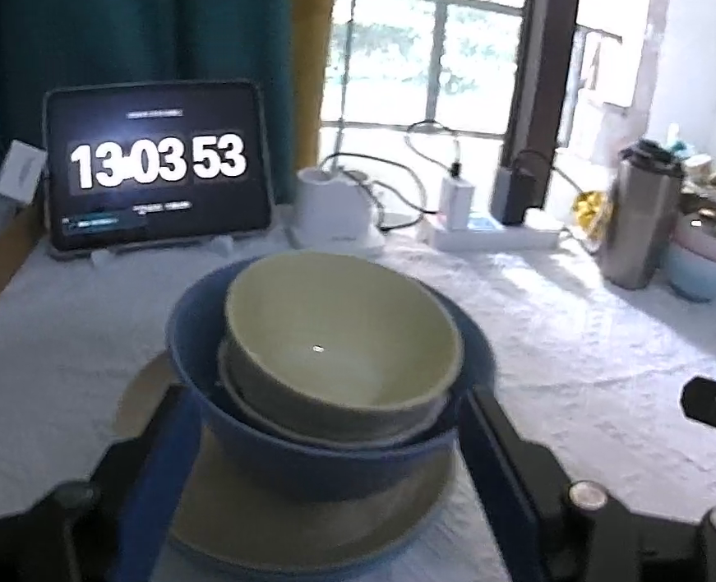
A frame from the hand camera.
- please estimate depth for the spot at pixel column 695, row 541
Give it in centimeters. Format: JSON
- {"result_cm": 6.9}
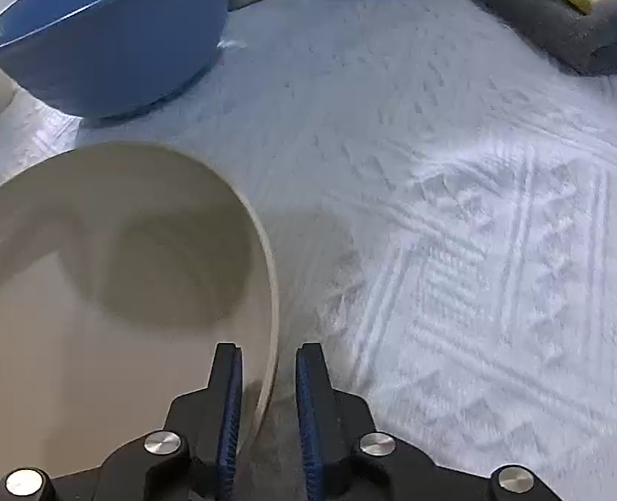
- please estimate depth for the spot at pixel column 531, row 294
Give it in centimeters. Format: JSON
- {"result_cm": 13.7}
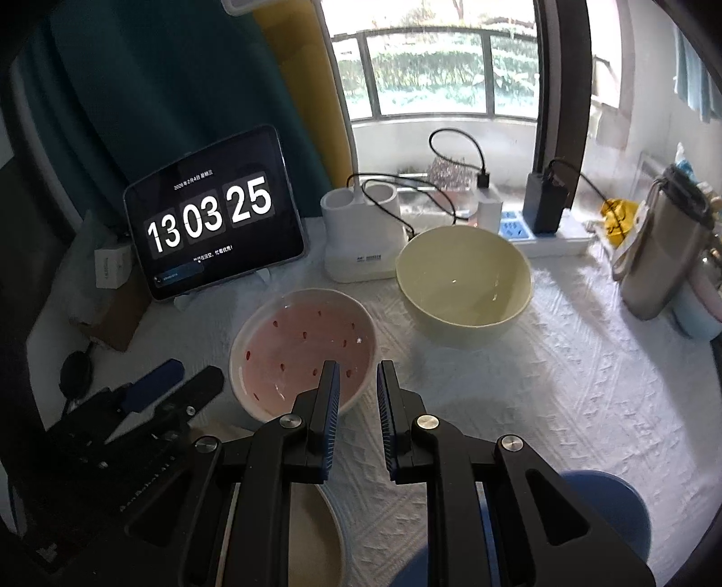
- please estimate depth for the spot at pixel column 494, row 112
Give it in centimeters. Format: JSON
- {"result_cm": 136.1}
